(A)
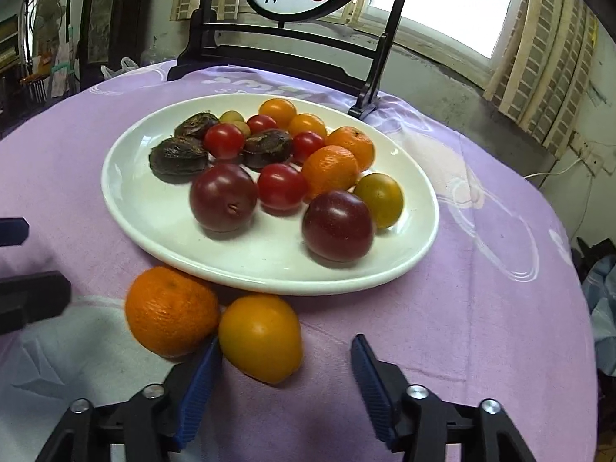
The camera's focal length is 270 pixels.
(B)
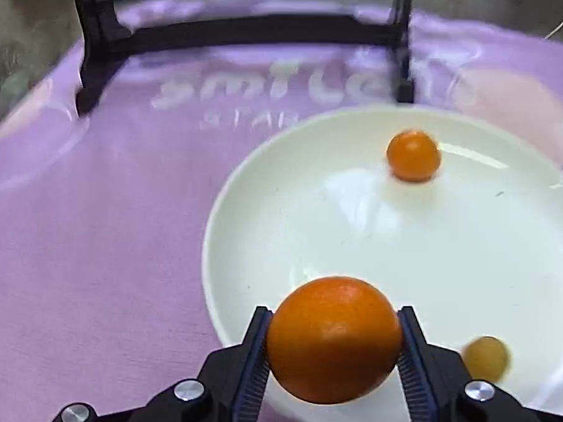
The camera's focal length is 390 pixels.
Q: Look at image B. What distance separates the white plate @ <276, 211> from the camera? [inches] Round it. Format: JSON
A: {"answer_in": 10}
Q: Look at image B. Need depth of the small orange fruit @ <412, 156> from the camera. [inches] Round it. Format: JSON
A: {"answer_in": 10}
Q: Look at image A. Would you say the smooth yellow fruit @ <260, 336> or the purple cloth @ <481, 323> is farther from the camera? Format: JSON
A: {"answer": "purple cloth"}
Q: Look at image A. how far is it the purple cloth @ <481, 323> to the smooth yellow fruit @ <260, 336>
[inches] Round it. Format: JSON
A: {"answer_in": 6}
